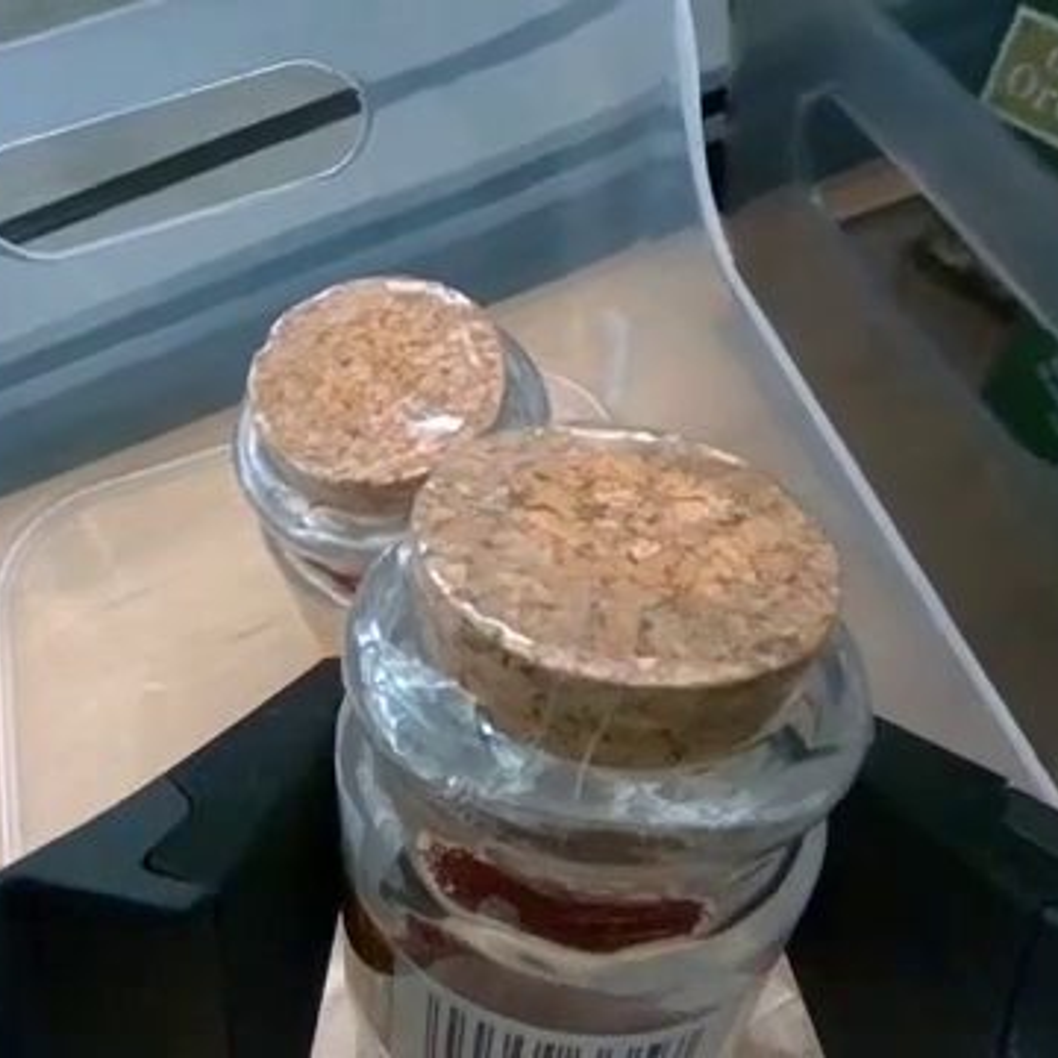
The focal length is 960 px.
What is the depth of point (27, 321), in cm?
17.4
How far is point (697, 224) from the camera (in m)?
0.204
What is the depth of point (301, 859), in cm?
7.6
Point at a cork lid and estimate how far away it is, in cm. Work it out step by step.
Location: (624, 571)
Endpoints: (415, 596), (839, 596)
Apparent size = 839 - 415 = 424 px
Real size ≈ 3.0 cm
Distance from the camera = focal length · real size / apparent size = 960 · 3.0 / 424 = 6.8 cm
